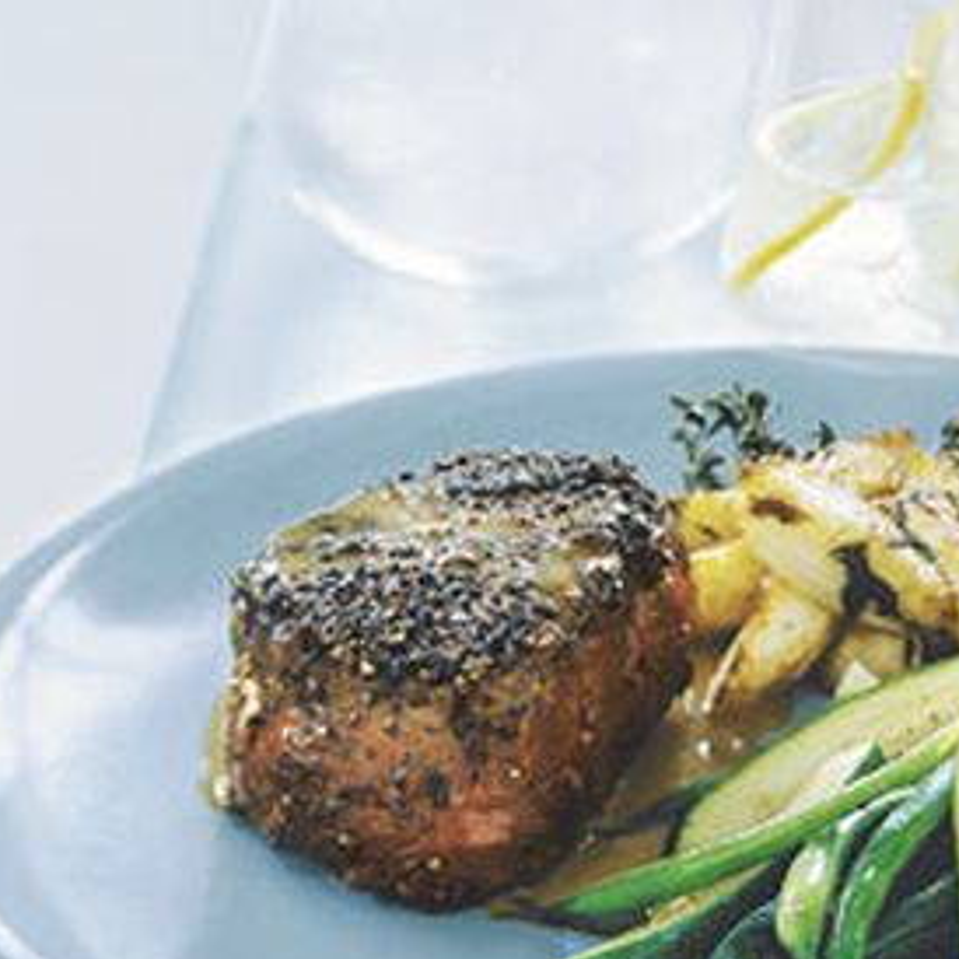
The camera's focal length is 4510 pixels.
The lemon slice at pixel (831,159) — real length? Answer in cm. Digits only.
5.5

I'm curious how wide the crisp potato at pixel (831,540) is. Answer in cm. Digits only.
1.9

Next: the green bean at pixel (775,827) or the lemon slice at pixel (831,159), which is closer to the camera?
green bean

